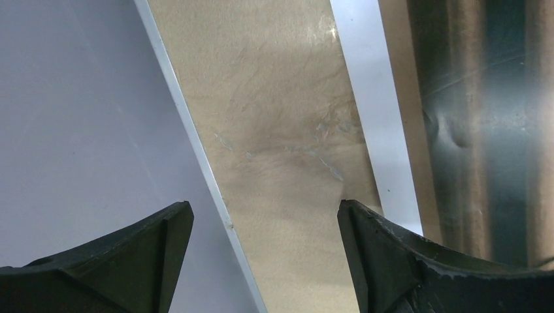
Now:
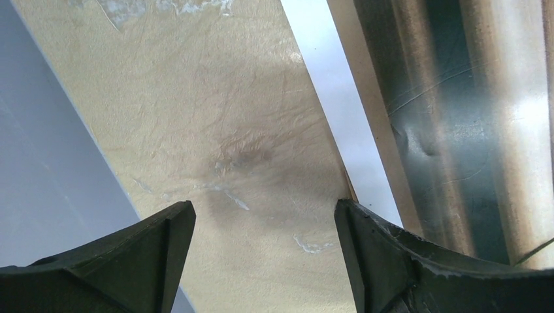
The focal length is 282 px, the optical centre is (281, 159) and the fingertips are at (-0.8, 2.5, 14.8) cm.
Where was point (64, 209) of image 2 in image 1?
[133, 157]
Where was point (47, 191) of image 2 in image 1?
[118, 136]
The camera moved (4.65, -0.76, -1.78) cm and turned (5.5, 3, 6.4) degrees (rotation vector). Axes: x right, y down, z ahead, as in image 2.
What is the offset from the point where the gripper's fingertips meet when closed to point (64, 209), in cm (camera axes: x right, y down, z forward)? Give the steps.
Same point in image 1: (133, 157)
Lens distortion: small
With the camera's turn undone = (133, 157) rotated by (-5.5, -3, -6.4) degrees = (115, 202)
Parallax in x = 115 - 64 = 51 px
Pixels from centre = 115 - 281 = -166 px
Depth = (focal length * move right - pixels from centre * move ahead) / parallax = (282 * 4.65 - (-166) * (-1.78)) / 51 = (1311.3 - 295.48) / 51 = 1015.82 / 51 = 19.9 cm
Right of the camera ≈ -15.5 cm
Down from the camera ≈ 3.6 cm
Offset = (right, down, depth) - fingertips = (-15.5, 3.6, 19.9) - (-0.8, 2.5, 14.8) = (-14.7, 1.1, 5.1) cm
If I closed now, would that point be between the fingertips? no
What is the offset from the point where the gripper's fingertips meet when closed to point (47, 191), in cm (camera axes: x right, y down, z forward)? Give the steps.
Same point in image 1: (118, 136)
Lens distortion: small
With the camera's turn undone = (118, 136) rotated by (-5.5, -3, -6.4) degrees = (98, 182)
Parallax in x = 98 - 47 = 51 px
Pixels from centre = 98 - 281 = -183 px
Depth = (focal length * move right - pixels from centre * move ahead) / parallax = (282 * 4.65 - (-183) * (-1.78)) / 51 = (1311.3 - 325.74) / 51 = 985.56 / 51 = 19.3 cm
Right of the camera ≈ -16.3 cm
Down from the camera ≈ 2.2 cm
Offset = (right, down, depth) - fingertips = (-16.3, 2.2, 19.3) - (-0.8, 2.5, 14.8) = (-15.5, -0.3, 4.5) cm
If I closed now, would that point be between the fingertips? no
